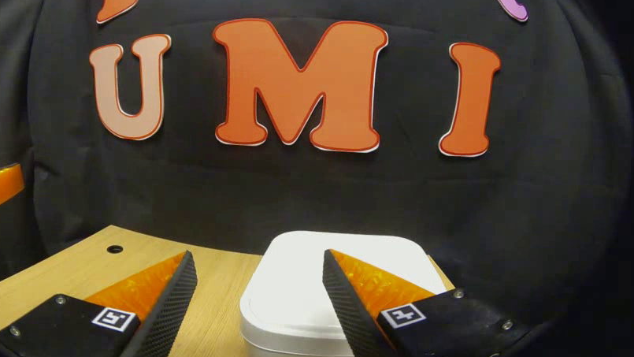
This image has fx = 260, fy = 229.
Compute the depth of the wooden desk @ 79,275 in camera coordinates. Approximately 14.6 inches.
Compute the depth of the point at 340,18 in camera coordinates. Approximately 16.1 inches.
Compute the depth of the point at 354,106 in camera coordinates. Approximately 18.7 inches.
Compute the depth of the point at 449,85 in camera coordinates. Approximately 18.1 inches.
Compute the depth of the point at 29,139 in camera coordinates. Approximately 14.9 inches.
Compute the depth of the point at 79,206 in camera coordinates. Approximately 21.5 inches.
